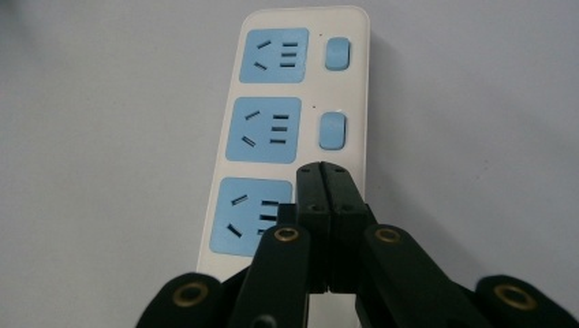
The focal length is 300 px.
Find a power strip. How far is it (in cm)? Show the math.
Pixel: (294, 120)
Endpoints: (221, 131), (365, 157)
Apparent size = √((365 - 221)² + (157 - 131)²) = 146 px
Real size ≈ 7.0 cm
Depth = focal length · real size / apparent size = 300 · 7.0 / 146 = 14.4 cm
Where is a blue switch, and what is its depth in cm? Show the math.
Pixel: (332, 125)
Endpoints: (333, 112), (333, 149)
Apparent size = 149 - 112 = 37 px
Real size ≈ 1.8 cm
Depth = focal length · real size / apparent size = 300 · 1.8 / 37 = 14.6 cm
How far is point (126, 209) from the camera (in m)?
0.176
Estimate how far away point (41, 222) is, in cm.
18.5
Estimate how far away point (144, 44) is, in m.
0.215
